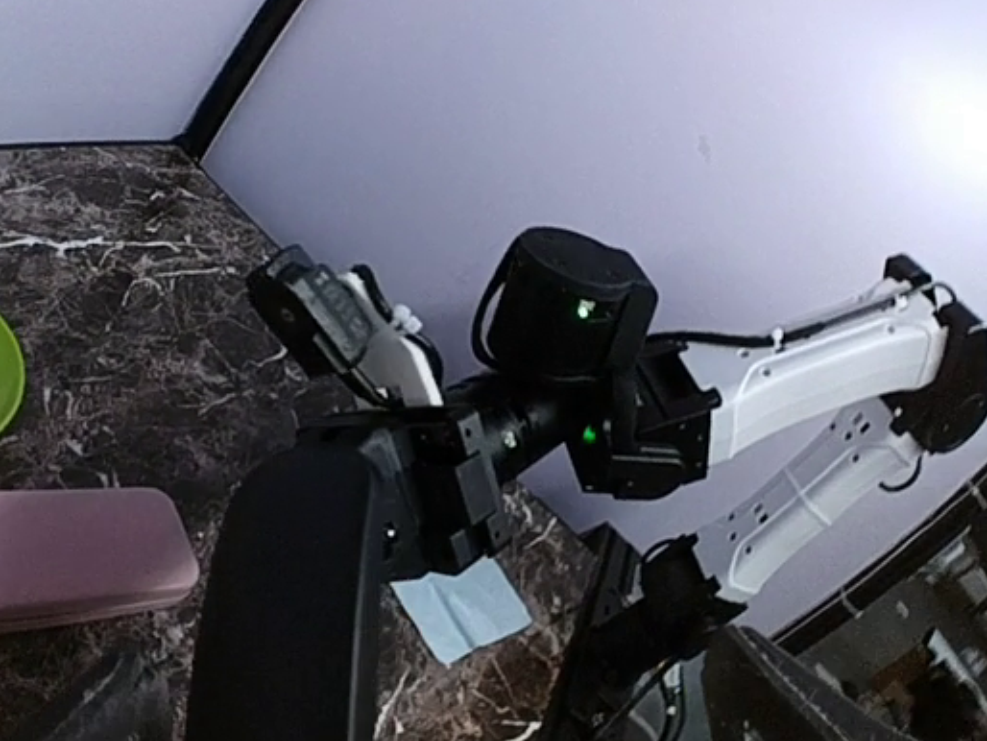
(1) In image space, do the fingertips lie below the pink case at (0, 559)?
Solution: yes
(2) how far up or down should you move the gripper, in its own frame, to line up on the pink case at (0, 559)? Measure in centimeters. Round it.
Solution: down by 13 centimeters
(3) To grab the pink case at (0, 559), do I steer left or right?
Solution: left
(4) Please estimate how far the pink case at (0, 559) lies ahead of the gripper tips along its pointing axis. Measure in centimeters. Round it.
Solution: approximately 13 centimeters
